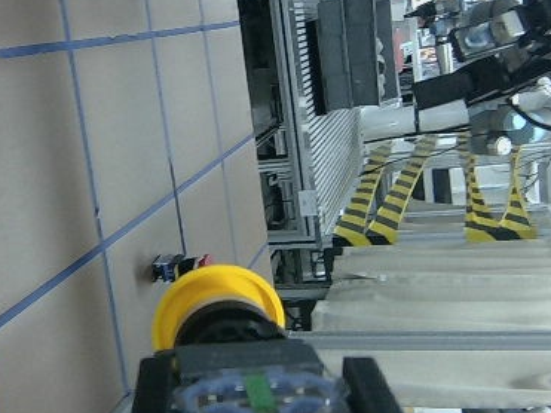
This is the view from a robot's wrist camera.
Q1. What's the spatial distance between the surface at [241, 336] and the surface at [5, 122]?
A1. Roughly 538 mm in a straight line.

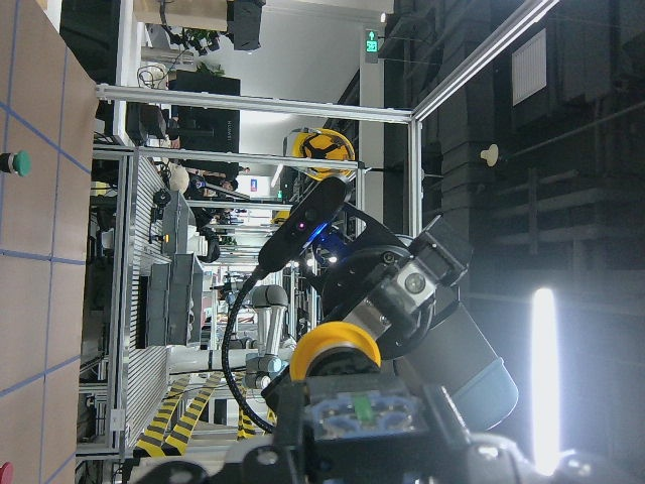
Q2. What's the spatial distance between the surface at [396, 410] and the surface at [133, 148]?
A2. Roughly 1720 mm in a straight line.

